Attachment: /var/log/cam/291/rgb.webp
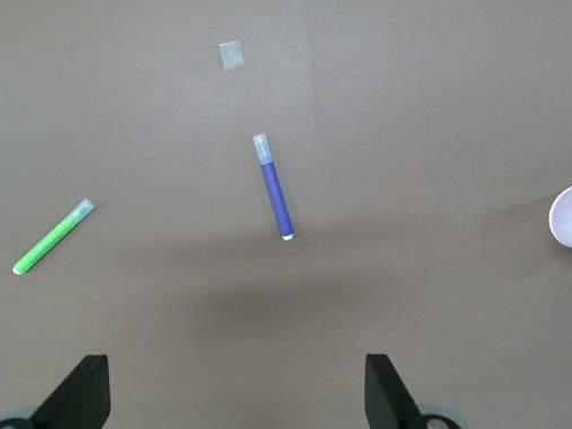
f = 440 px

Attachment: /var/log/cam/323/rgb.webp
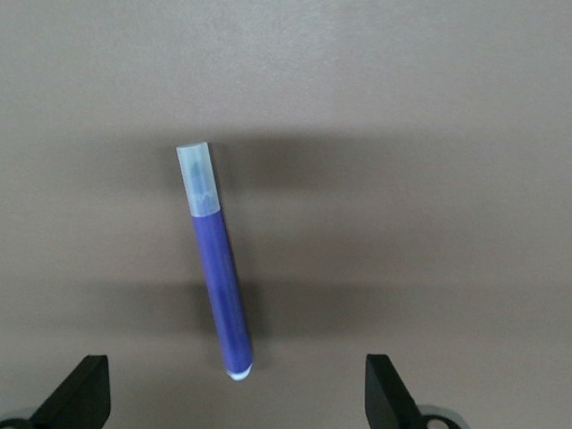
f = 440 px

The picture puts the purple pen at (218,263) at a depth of 8.5 inches.
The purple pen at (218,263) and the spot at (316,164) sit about 2.7 inches from each other.
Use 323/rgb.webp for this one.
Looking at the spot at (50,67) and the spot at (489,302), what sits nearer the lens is the spot at (50,67).
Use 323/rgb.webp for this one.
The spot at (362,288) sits 9.3 inches from the camera.
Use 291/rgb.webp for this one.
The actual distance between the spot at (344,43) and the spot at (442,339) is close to 15.4 inches.
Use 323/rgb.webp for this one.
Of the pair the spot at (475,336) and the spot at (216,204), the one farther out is the spot at (475,336).
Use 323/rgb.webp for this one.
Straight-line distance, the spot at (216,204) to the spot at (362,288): 3.5 inches.
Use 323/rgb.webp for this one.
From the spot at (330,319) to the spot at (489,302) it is 3.4 inches.
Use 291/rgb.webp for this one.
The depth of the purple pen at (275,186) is 20.5 inches.
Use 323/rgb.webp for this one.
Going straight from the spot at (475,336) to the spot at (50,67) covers 10.3 inches.
